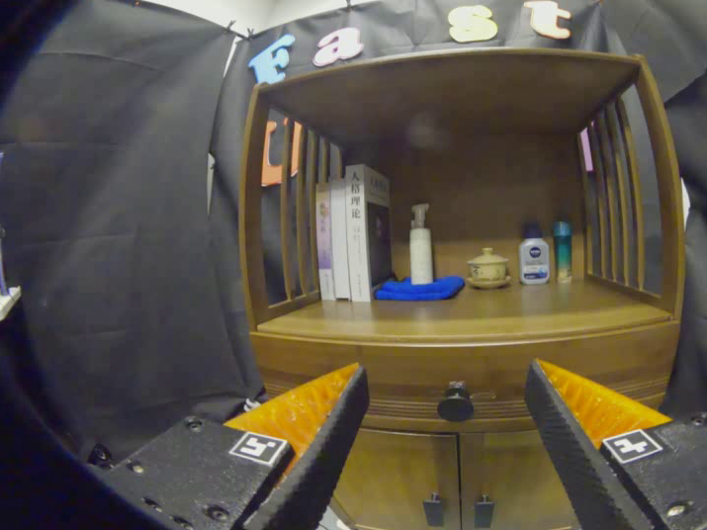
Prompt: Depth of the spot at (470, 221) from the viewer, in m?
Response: The depth is 0.618 metres.

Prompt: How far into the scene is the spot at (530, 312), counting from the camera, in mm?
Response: It's 364 millimetres away.

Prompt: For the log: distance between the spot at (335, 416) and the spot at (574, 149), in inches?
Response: That's roughly 27.7 inches.

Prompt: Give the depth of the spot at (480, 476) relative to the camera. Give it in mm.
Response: 311 millimetres.

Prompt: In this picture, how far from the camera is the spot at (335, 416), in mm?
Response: 104 millimetres or so.

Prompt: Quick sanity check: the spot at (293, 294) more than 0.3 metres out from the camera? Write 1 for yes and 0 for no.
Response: 1

